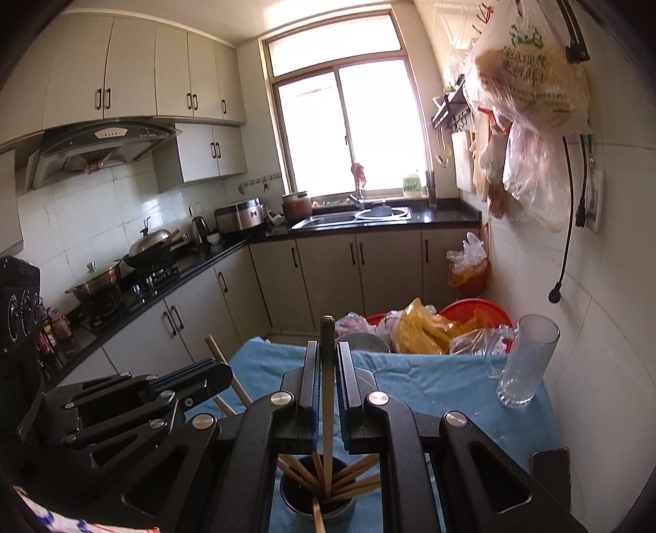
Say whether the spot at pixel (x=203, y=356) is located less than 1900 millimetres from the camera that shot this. yes
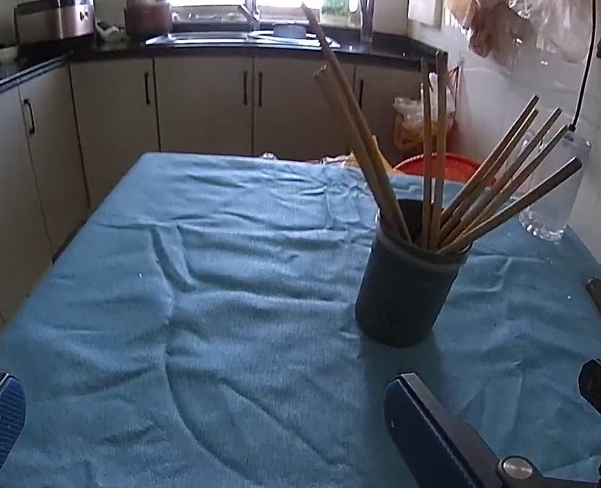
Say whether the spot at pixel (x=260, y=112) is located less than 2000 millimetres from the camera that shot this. yes
